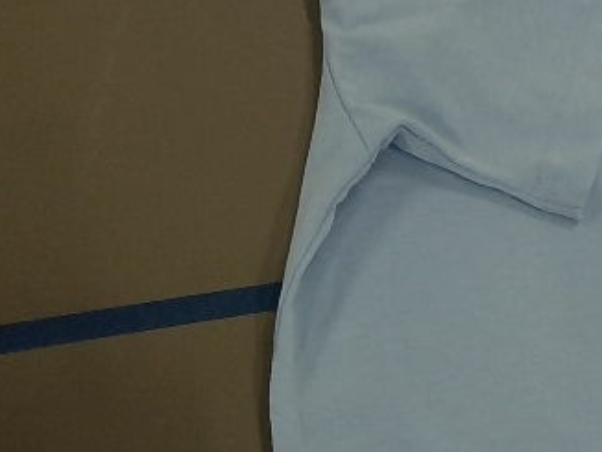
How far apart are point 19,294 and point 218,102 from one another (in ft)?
0.329

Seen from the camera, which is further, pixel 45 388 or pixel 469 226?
pixel 469 226

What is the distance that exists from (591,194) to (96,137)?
0.190 metres

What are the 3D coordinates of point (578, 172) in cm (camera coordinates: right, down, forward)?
(10.9, -2.1, 32.9)

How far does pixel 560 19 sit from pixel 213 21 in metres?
0.143

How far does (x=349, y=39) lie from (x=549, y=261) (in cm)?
11.8

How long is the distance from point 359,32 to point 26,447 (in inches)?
7.70

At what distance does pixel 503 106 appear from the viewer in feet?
1.110

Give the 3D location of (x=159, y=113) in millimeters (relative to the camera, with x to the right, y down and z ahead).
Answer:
(-53, -42, 334)

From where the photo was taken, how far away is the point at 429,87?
0.338m

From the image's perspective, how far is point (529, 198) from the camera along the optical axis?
32.5 centimetres

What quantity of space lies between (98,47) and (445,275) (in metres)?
0.159

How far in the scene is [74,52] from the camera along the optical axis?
0.341 metres

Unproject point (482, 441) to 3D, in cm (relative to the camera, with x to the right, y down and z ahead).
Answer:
(6.4, 7.6, 29.7)

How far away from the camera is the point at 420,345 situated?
30.7 centimetres

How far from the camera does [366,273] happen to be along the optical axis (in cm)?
31.6

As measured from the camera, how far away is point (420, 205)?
0.325 m

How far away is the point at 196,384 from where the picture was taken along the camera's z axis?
0.302m

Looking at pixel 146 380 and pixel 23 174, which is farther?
pixel 23 174

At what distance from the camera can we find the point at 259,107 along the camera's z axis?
0.336 meters

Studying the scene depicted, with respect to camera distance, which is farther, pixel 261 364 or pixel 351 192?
pixel 351 192
